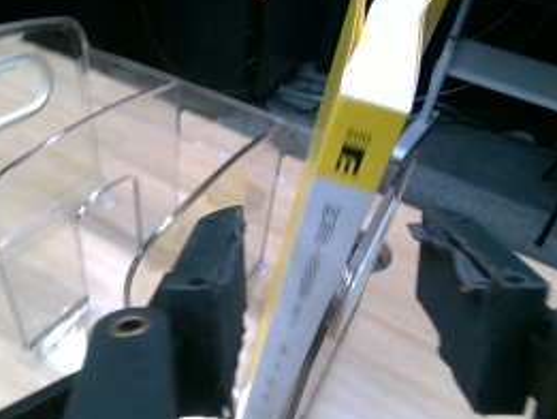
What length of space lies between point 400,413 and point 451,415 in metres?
0.03

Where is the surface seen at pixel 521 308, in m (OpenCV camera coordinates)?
(0.038, 0.015, 0.070)

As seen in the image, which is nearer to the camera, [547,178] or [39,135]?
[39,135]

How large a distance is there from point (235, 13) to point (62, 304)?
1371 millimetres

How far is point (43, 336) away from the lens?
289 millimetres

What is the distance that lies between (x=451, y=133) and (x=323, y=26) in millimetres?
701

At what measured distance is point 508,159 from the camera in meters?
1.83

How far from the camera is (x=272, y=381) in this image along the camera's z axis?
0.520 ft

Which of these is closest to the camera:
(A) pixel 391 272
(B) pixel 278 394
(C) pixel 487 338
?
(C) pixel 487 338

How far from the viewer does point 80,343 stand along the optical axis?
0.945 feet

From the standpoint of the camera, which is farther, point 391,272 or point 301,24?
point 301,24

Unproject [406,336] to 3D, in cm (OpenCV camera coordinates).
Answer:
(9.1, 9.0, 32.3)

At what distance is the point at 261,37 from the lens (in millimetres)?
1583

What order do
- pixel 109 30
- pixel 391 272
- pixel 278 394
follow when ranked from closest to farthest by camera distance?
pixel 278 394, pixel 391 272, pixel 109 30

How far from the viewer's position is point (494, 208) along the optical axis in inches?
61.95

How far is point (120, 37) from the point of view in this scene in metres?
1.57

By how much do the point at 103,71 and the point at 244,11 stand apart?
1270 millimetres

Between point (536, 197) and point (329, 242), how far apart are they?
1.80m

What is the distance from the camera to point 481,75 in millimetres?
1642

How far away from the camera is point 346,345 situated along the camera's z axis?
31.2 cm

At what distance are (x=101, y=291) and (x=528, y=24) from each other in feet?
6.42

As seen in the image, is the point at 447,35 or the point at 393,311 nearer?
the point at 393,311

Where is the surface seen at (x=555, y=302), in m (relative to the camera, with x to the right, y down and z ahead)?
(0.225, 0.075, 0.366)
